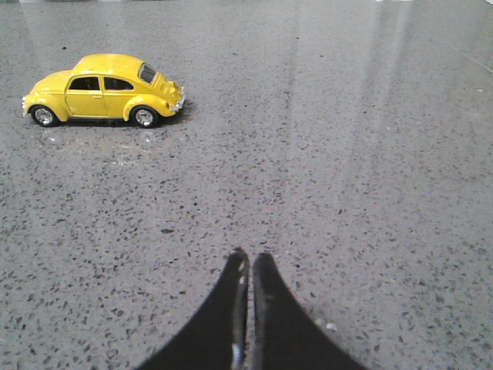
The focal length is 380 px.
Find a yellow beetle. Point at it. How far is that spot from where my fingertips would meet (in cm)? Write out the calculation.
Where the fingertips would meet: pixel (251, 279), depth ≈ 11.7 cm
Yellow beetle: pixel (110, 86), depth ≈ 25.7 cm
Forward = object depth - fingertip depth = 25.7 - 11.7 = 14.0 cm
Right of the fingertips ≈ -9.5 cm
Down from the fingertips ≈ -9.3 cm
Distance = √(forward² + right² + down²) = √(14.0² + (-9.5)² + (-9.3)²) = 19.3 cm
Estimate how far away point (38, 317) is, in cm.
15.1
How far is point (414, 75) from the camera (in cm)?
35.2
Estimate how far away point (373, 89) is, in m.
0.33
